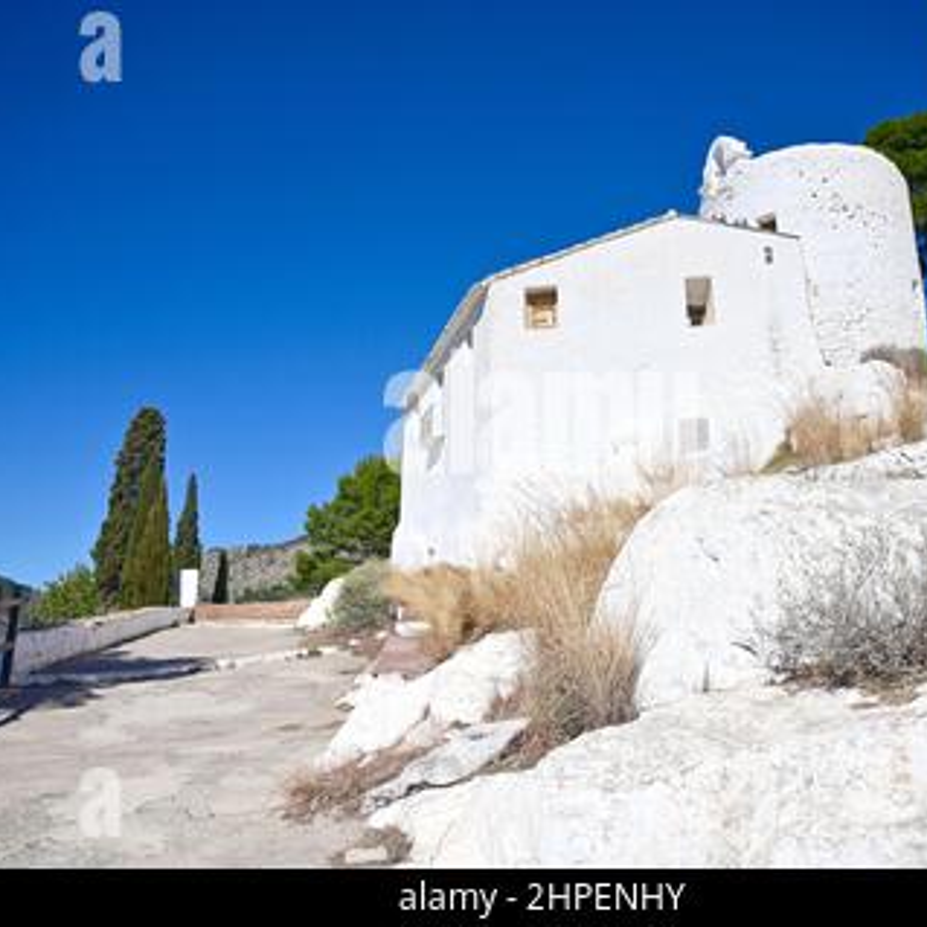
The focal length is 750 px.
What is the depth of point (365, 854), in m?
3.40
